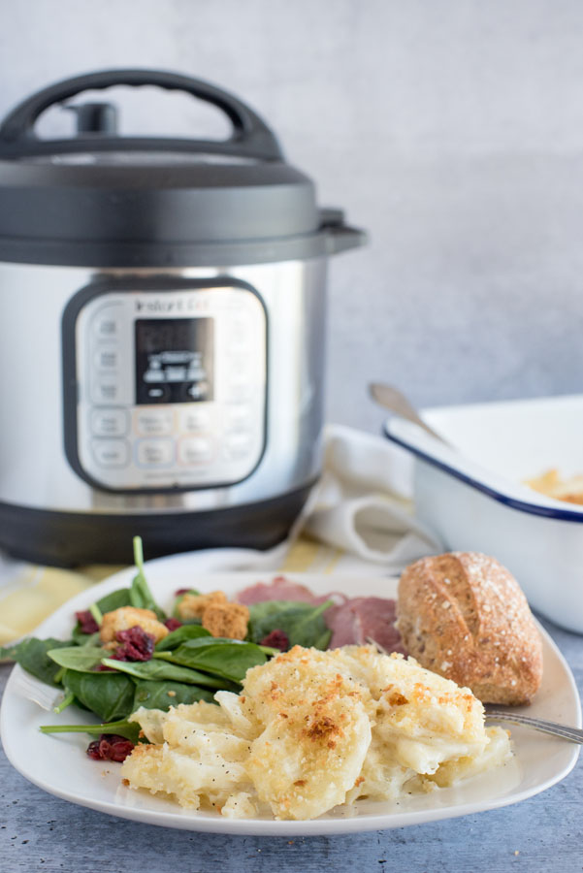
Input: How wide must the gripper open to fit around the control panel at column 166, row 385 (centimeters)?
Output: About 13.2 centimeters.
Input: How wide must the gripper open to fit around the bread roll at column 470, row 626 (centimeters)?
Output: About 5.8 centimeters.
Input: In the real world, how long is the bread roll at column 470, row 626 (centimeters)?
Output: I make the bread roll at column 470, row 626 about 8.3 centimeters.
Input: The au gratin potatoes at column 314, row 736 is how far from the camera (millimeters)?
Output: About 617 millimeters from the camera.
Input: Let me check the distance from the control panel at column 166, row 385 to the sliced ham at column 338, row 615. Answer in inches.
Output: approx 6.6 inches
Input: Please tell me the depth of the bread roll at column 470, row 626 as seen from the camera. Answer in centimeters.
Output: Estimated at 70.7 centimeters.
